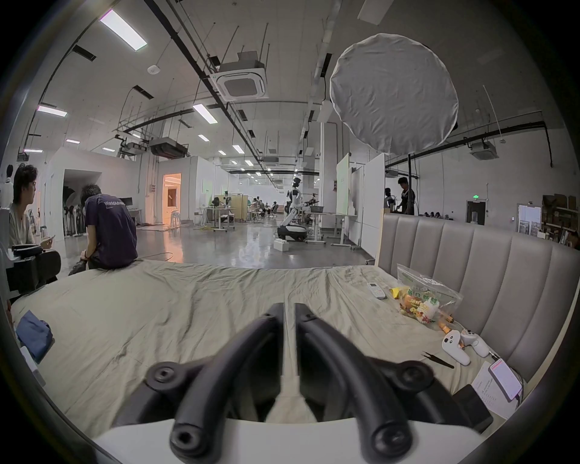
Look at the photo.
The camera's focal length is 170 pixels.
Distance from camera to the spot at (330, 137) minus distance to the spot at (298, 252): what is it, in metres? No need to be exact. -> Around 2.3 m deeper.
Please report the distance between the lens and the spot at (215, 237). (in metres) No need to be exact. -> Around 4.4 m.
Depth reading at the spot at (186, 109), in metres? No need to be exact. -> It's about 3.6 m away.
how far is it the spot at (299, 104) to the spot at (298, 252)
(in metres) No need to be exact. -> Best guess: 5.5 m.
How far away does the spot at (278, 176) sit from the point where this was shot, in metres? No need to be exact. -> Somewhere near 7.0 m.
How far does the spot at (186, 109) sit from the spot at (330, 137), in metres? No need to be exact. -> Estimated: 4.9 m.
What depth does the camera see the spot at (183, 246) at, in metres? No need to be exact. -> Roughly 3.3 m from the viewpoint.
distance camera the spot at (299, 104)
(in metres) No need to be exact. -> 5.2 m.
